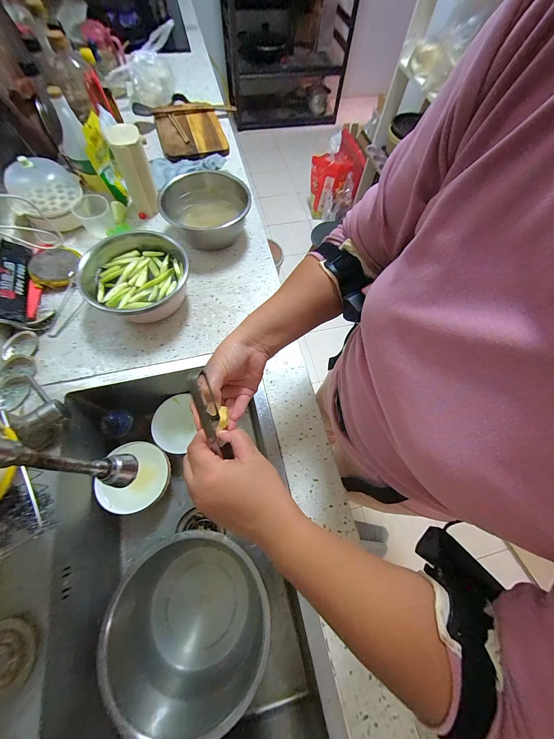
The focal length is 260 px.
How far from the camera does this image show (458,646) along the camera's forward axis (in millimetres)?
185

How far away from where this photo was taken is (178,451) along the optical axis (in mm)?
587

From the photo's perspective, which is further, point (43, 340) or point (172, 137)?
point (172, 137)

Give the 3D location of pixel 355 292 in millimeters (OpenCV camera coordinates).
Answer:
(97, -96, 325)

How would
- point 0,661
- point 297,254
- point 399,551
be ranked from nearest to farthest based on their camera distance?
point 0,661
point 399,551
point 297,254

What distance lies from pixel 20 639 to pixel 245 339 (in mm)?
515

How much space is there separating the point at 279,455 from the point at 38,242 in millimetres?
758

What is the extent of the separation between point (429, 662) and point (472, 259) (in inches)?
10.94

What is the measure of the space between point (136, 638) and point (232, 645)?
0.578ft

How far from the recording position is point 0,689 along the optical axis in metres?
0.334

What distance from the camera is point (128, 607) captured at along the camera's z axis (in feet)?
1.607

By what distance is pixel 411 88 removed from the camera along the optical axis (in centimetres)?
123.9

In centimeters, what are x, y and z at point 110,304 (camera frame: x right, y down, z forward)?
(-33.8, -13.1, 53.3)

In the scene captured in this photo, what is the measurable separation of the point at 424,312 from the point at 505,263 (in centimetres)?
5.3

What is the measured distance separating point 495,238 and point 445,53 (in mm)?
1503

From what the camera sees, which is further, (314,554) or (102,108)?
(102,108)

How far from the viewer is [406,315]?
0.701 feet

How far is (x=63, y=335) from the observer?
55.8 centimetres

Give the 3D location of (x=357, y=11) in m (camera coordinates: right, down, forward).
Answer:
(0.495, -2.206, 1.617)

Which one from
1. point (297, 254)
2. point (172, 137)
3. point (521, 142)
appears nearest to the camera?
point (521, 142)

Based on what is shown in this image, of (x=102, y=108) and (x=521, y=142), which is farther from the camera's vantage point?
(x=102, y=108)

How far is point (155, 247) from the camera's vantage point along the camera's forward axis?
600mm

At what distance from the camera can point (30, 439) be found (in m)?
0.440
